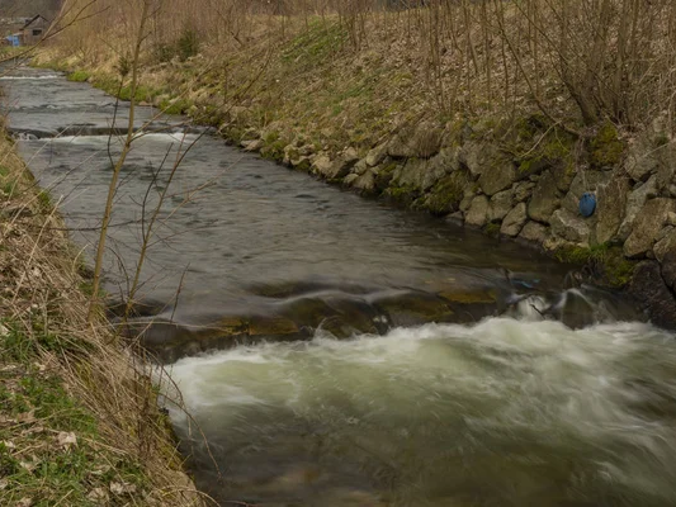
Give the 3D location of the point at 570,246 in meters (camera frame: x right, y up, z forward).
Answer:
(3.12, 0.09, 9.33)

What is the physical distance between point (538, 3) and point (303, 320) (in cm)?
718

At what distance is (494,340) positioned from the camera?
7.48 m

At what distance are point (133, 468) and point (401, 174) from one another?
958 cm

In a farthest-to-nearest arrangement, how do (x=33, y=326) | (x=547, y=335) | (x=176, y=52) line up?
(x=176, y=52)
(x=547, y=335)
(x=33, y=326)

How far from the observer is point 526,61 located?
12293 millimetres

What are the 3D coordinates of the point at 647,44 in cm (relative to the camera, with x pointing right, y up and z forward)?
(405, 273, 910)

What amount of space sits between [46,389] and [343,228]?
23.7ft

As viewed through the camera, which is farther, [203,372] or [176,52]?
[176,52]

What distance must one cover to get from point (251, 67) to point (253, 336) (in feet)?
48.9

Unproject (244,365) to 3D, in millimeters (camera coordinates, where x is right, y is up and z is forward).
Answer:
(-874, -1045, 6500)

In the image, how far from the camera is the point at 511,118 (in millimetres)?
10783

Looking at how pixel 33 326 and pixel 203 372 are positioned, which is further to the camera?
pixel 203 372

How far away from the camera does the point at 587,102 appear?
9620 mm

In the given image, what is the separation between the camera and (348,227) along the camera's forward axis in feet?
36.0

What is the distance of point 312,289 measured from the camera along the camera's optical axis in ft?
26.3

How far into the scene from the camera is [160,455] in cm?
418

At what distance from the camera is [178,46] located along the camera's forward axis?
27161 mm

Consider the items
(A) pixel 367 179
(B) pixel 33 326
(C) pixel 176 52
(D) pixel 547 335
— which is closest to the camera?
(B) pixel 33 326

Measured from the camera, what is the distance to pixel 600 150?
9.37 m

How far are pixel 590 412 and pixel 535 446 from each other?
3.06 ft

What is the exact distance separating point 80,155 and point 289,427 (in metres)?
12.5

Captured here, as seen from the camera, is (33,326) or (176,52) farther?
(176,52)
